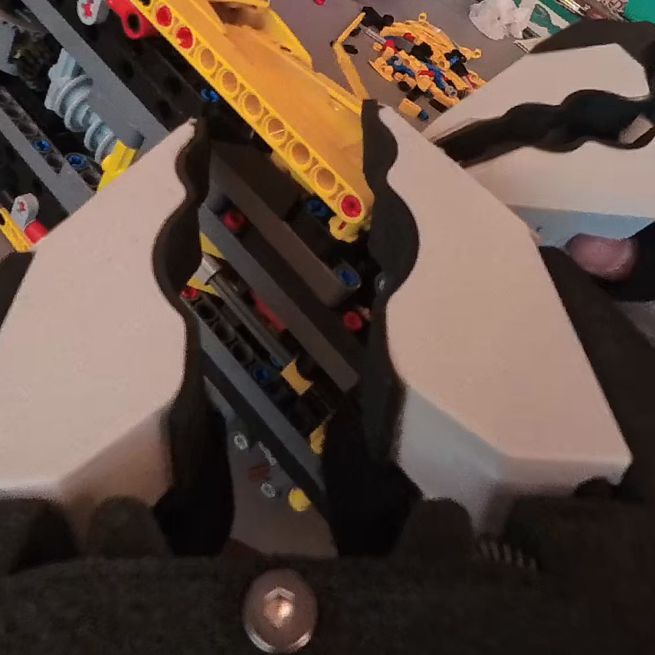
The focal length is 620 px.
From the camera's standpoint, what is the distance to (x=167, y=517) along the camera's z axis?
7.70 inches

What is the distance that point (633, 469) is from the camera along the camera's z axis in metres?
0.07

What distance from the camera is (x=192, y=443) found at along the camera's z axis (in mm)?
78

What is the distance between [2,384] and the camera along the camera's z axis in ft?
0.24

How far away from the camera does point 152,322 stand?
82mm

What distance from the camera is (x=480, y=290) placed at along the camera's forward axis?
0.09 metres

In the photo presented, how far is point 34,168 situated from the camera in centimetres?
18.5
